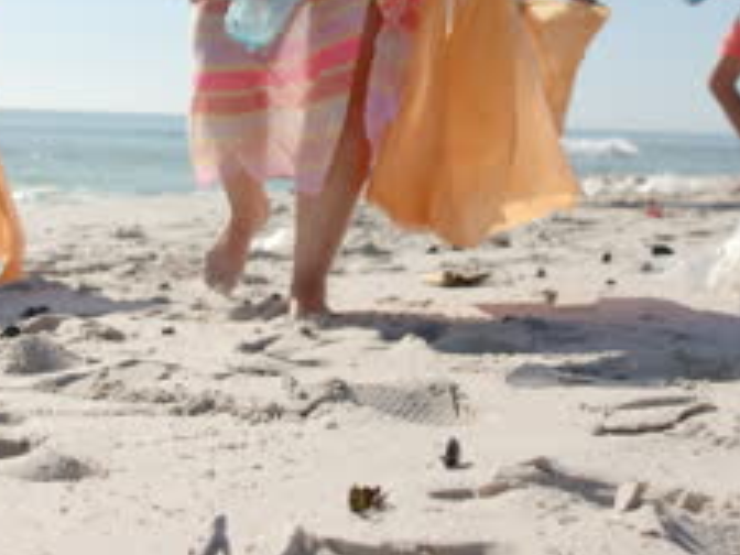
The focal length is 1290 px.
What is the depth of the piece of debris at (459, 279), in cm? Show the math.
Endpoints: (429, 278), (489, 278)
Real span: about 18.2 cm
Span in the image = 489 - 429 = 60 px
Distance from the camera = focal length * real span / span in the image = 1290 * 18.2 / 60 = 391.3 cm
